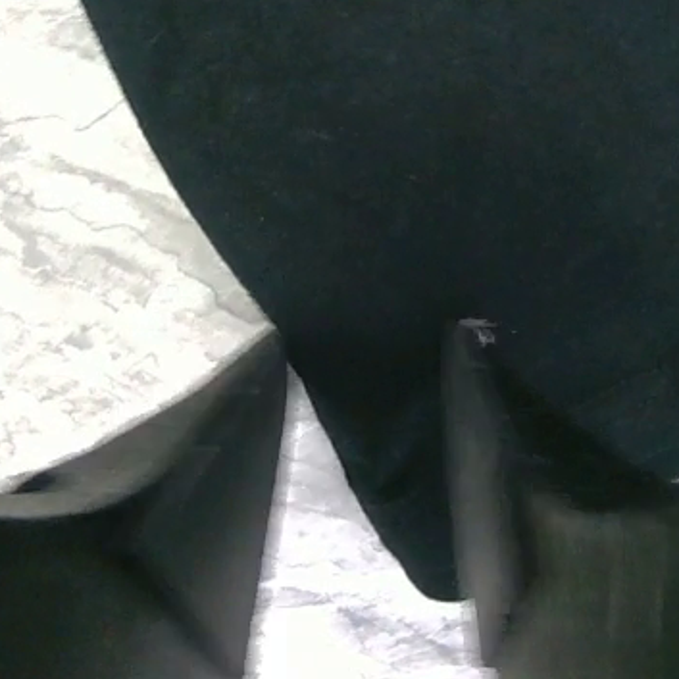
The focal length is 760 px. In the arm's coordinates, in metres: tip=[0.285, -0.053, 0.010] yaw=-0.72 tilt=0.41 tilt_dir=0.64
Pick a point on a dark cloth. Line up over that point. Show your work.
Dark cloth: at (612, 77)
Where the gripper would land: (367, 341)
Gap right in the picture ≈ 0.042 m
Gap up in the picture ≈ 0.052 m
Picture right, in the arm's axes = (cos(yaw), sin(yaw)) = (cos(-0.72), sin(-0.72)) = (0.752, -0.659)
Picture up, in the arm's axes = (-sin(yaw), cos(yaw)) = (0.659, 0.752)
Move = gap right * picture right + gap up * picture up = 0.042 * (0.752, -0.659) + 0.052 * (0.659, 0.752) = (0.066, 0.011) m
Goal = tip + move = (0.285, -0.053) + (0.066, 0.011) = (0.351, -0.042) m
Distance to move = sqrt(0.066^2 + 0.011^2) = 0.067 m
Lined up before the move (within 0.02 m)? 0.067 >= 0.02, so no
